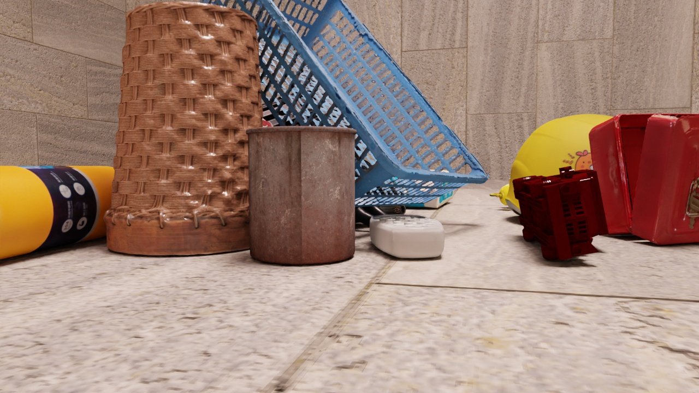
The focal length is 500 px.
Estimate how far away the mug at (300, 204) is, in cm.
42.7
